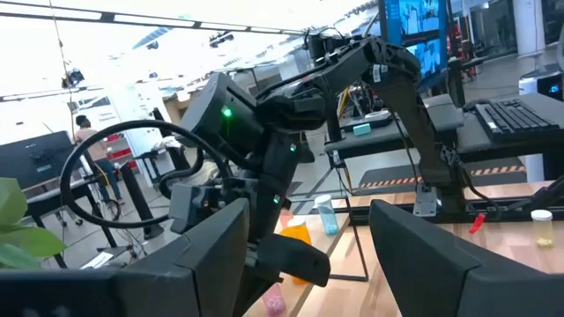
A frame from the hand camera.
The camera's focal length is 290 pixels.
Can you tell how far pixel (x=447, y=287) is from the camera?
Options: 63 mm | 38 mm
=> 63 mm
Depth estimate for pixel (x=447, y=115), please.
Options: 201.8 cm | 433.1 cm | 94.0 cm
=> 94.0 cm
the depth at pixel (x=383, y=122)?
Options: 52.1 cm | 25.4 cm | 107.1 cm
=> 107.1 cm
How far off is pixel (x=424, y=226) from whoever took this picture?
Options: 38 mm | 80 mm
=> 80 mm
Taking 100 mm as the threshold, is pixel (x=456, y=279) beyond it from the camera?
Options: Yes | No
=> No
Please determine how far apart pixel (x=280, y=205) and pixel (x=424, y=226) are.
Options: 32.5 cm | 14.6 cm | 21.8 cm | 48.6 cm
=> 21.8 cm
